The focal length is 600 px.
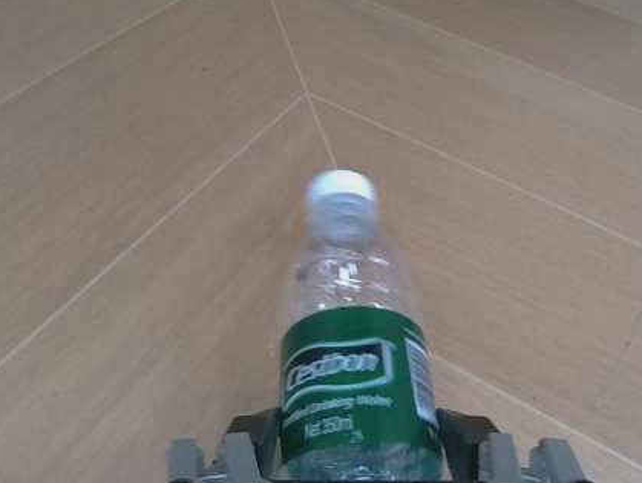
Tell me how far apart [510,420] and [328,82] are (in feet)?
0.895

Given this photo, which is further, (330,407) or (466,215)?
(466,215)

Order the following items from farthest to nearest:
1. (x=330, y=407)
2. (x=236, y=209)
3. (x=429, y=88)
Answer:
1. (x=429, y=88)
2. (x=236, y=209)
3. (x=330, y=407)

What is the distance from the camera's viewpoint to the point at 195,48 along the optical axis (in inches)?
17.72

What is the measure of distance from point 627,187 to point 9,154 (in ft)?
1.273

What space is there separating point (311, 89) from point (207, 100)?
7.4cm

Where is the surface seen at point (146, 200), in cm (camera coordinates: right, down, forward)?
(-10.0, -2.3, 34.6)

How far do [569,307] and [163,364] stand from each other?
21.6 cm

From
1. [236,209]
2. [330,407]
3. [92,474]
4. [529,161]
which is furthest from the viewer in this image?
[529,161]

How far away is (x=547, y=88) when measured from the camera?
1.530ft

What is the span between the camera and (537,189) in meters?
0.387

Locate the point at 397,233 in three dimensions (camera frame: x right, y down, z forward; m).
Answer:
(0.044, -0.004, 0.348)

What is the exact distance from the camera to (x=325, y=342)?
0.191 meters

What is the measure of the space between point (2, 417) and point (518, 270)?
0.889ft

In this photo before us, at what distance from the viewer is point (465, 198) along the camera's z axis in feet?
1.229

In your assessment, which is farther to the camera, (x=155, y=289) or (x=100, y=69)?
(x=100, y=69)

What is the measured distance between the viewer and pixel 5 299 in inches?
11.55

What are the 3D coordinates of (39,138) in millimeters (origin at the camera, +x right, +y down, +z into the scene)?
(-170, -61, 368)

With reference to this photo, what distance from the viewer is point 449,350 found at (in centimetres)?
29.9

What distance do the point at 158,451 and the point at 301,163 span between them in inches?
7.81

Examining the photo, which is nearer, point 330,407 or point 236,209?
point 330,407

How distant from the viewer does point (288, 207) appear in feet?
1.164

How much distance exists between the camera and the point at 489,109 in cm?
43.9
